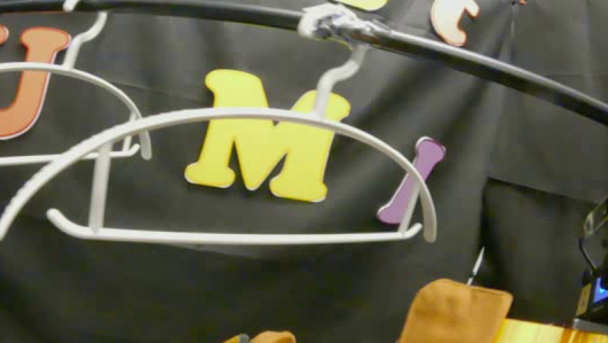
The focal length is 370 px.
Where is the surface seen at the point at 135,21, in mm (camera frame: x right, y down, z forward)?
(-364, -382, 696)

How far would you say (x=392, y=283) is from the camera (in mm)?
994

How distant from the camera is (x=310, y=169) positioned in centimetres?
86.8

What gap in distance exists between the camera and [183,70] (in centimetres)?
74.9

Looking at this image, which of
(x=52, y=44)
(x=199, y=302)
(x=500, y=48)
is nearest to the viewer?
(x=52, y=44)

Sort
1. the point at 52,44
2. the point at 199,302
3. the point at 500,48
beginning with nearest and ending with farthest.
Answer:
the point at 52,44, the point at 199,302, the point at 500,48

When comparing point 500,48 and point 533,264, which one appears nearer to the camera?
point 533,264

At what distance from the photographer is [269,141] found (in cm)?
82.6

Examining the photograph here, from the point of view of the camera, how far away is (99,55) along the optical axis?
0.678 metres

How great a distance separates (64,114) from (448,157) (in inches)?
37.74

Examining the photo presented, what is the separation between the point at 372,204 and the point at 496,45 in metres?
0.672

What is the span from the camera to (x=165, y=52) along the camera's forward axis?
0.729 metres

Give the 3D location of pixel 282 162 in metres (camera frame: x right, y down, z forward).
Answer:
(-0.050, -0.024, 0.859)

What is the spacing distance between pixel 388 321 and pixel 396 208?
0.411m

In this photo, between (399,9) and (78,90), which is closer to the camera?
(78,90)

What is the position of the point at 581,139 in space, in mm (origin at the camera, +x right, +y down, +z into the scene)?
(736, -99, 763)

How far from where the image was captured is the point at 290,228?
2.891 ft

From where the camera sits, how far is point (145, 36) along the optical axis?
0.709m

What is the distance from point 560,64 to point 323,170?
780 mm

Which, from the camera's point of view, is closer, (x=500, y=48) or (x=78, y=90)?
(x=78, y=90)

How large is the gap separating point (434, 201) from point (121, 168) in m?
0.798

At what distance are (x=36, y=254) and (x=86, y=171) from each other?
264mm

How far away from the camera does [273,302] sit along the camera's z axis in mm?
889
